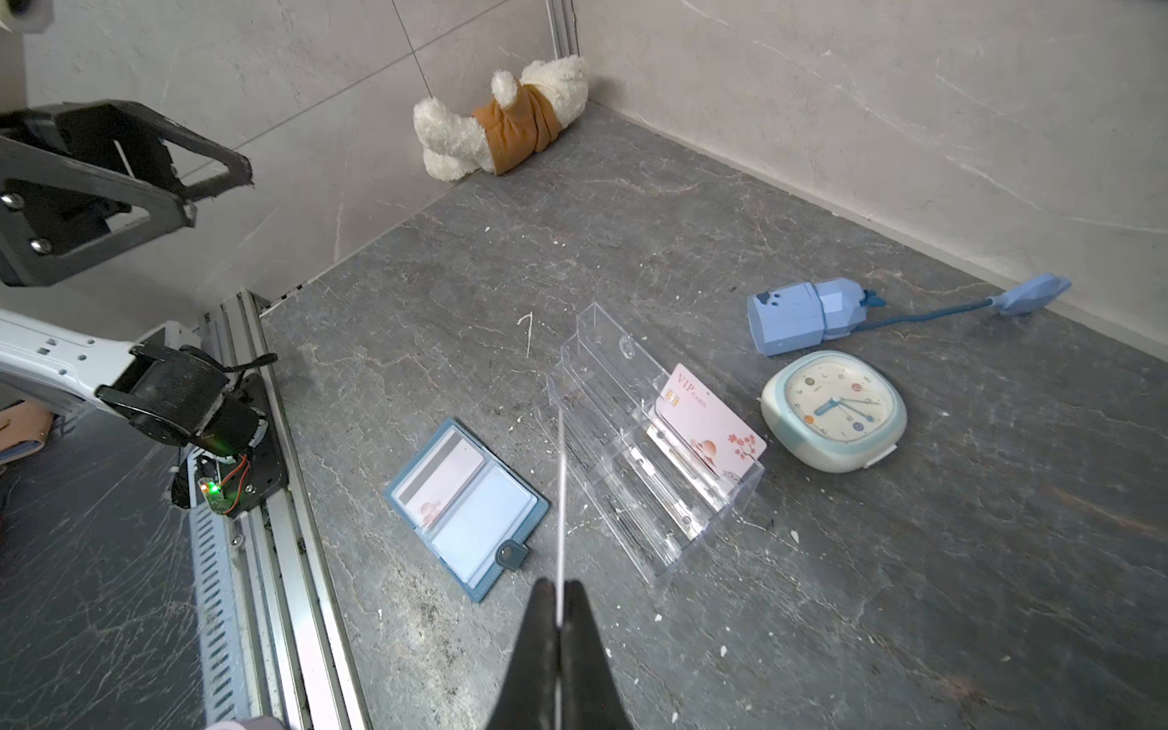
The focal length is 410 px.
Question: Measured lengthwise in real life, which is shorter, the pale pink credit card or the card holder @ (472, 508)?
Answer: the pale pink credit card

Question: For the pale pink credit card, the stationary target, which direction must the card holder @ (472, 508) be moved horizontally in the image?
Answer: right

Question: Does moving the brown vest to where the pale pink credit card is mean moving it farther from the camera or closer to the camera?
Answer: closer

